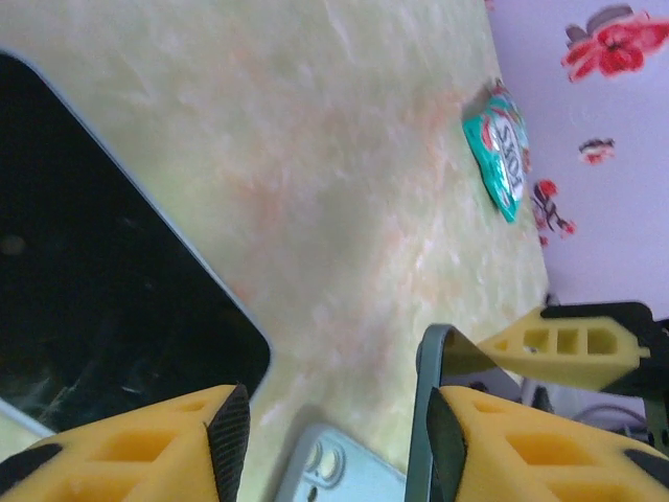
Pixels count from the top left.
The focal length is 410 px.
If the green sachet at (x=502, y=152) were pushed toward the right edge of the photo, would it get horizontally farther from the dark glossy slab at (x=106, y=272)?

Yes

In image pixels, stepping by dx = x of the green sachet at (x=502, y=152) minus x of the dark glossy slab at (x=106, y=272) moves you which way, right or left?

Right

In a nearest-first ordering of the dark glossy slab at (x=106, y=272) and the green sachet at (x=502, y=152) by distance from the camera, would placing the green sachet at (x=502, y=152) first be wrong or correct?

Wrong

